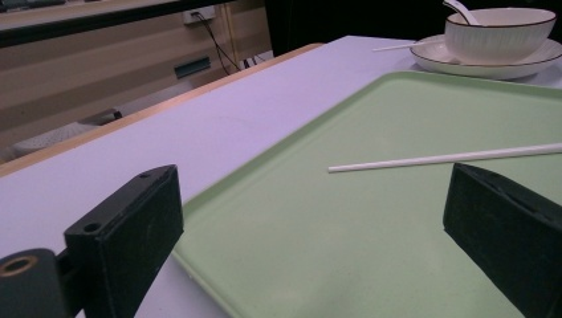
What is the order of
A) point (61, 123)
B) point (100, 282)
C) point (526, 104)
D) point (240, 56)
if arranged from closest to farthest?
point (100, 282) < point (526, 104) < point (61, 123) < point (240, 56)

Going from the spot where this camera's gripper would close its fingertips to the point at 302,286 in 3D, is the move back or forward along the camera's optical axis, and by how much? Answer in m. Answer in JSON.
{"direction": "forward", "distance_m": 0.052}

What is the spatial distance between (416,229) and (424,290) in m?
0.04

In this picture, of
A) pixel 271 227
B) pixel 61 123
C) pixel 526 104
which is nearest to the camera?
pixel 271 227

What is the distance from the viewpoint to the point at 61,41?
3.709 feet

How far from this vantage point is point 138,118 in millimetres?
434

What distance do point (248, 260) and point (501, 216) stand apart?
14.4cm

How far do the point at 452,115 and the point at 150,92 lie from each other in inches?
54.01

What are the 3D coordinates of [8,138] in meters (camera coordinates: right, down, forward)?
(-1.101, -0.084, 1.154)

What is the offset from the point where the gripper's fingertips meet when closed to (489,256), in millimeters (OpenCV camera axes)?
(48, 19, -35)

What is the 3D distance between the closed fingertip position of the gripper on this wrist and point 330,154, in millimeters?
163

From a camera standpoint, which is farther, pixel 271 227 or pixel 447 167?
pixel 447 167

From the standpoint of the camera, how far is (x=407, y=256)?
0.17 m

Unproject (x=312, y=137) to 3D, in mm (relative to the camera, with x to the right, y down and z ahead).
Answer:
(32, -23, 301)

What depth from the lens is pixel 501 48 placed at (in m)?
0.33

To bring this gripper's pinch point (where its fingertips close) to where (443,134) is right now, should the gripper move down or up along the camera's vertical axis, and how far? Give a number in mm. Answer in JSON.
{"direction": "up", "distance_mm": 31}

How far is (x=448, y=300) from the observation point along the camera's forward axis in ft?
0.49

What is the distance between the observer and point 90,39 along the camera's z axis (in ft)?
3.86

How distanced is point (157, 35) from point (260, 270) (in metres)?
1.41

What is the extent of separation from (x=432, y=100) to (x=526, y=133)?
0.10 metres

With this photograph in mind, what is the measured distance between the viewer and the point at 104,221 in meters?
0.06

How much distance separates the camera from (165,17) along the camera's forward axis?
1297 mm

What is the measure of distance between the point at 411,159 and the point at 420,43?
275mm

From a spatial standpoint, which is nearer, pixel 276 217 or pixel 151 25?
pixel 276 217

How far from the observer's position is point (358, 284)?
16.2 cm

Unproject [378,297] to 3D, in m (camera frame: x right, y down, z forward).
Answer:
(0.052, 0.075, 0.154)
